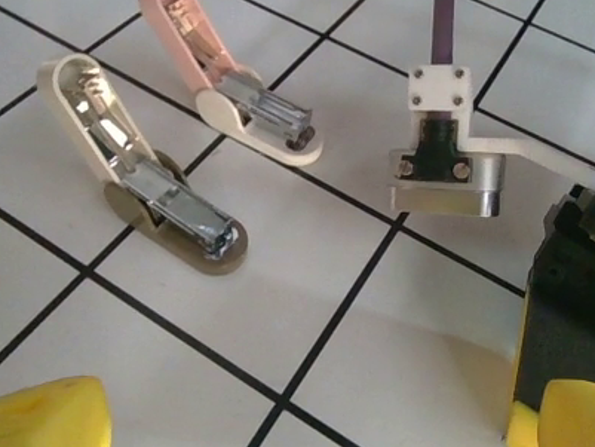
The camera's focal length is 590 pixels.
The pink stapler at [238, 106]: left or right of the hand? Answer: left
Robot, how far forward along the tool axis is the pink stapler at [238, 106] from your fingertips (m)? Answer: 0.209 m
